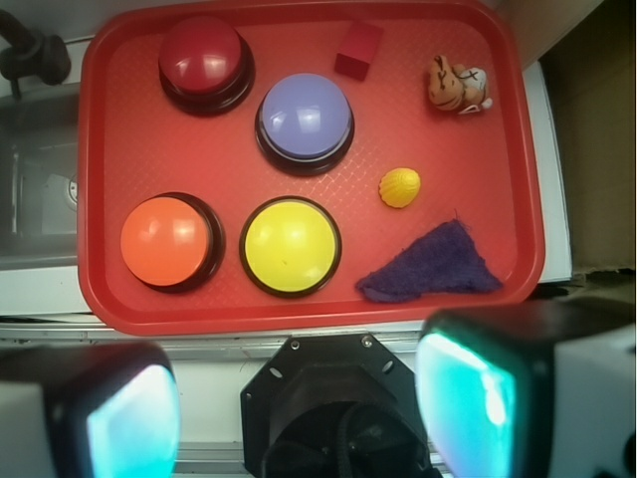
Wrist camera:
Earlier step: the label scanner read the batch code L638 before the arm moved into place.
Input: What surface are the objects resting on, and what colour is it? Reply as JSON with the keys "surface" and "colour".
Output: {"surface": "tray", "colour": "red"}
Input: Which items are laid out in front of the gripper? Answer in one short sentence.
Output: There are four round buttons (red, purple, orange and yellow), a red block, a small tiger toy, a yellow shell-shaped object and a dark purple cloth.
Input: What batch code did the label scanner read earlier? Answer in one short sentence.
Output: The scanner read the batch code L638.
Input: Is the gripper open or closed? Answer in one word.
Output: Open
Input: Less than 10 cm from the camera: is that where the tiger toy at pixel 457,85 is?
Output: No
